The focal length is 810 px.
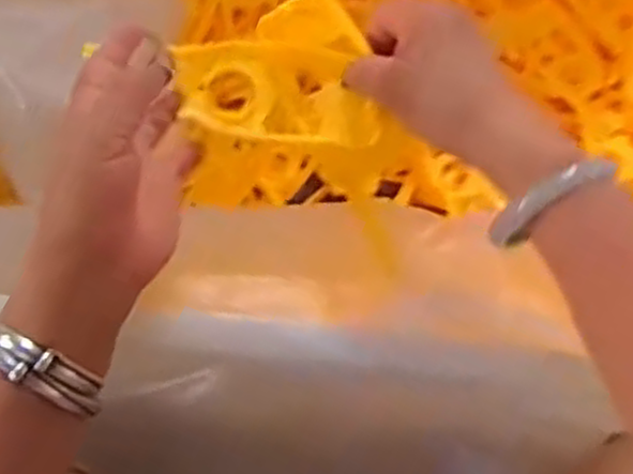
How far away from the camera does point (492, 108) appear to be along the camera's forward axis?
388 millimetres

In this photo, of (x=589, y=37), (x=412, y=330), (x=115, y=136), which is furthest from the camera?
(x=589, y=37)

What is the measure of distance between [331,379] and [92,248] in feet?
0.876

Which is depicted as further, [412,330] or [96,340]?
[412,330]

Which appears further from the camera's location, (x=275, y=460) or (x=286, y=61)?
(x=275, y=460)

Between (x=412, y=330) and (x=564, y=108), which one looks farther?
(x=564, y=108)

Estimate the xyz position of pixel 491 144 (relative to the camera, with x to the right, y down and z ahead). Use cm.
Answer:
(8.3, -4.4, 38.9)

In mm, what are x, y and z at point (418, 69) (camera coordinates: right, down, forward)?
(51, -85, 405)

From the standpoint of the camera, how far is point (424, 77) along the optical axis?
0.402 metres

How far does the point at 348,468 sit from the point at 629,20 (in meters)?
0.572

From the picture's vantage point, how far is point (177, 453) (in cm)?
55.2

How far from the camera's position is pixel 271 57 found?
18.63 inches

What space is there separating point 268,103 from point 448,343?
170mm

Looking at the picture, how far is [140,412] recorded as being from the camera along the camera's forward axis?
1.773ft

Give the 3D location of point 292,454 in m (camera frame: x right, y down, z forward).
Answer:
(-0.017, 0.149, 0.568)

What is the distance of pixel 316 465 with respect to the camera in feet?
1.864

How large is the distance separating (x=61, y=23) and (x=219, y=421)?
30.9 cm

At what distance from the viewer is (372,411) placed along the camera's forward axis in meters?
0.568

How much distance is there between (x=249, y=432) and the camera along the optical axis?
0.564 meters

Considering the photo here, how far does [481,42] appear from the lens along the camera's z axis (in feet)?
1.298

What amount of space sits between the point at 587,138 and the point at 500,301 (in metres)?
0.417

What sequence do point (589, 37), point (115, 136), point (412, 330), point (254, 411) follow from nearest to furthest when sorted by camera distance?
point (115, 136) < point (412, 330) < point (254, 411) < point (589, 37)

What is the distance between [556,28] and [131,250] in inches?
26.44
